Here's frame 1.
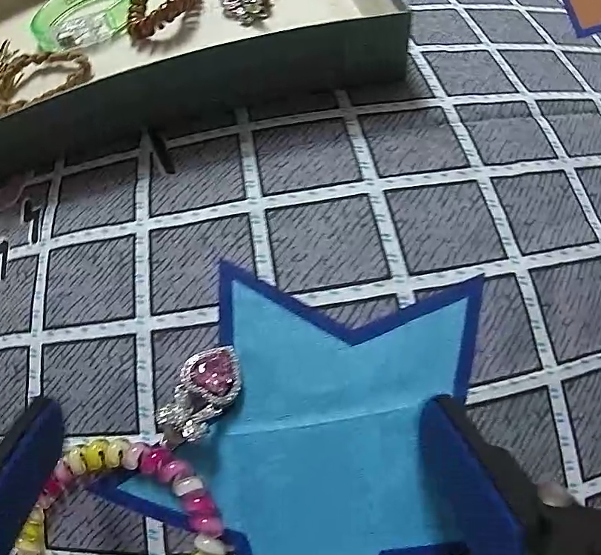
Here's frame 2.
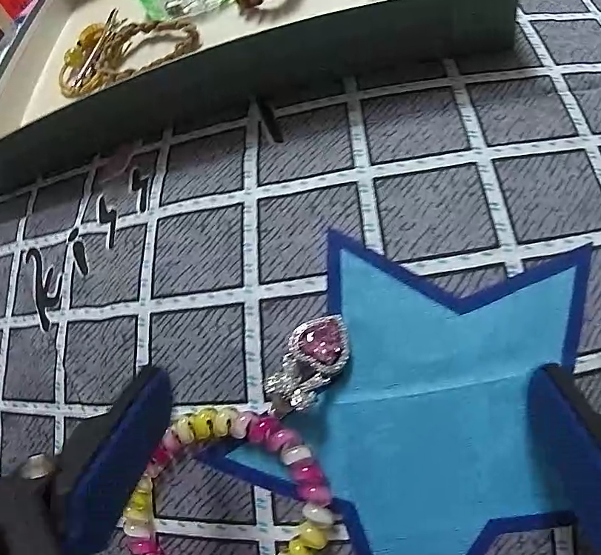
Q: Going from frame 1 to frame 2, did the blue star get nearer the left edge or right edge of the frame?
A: right edge
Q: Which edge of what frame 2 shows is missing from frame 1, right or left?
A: left
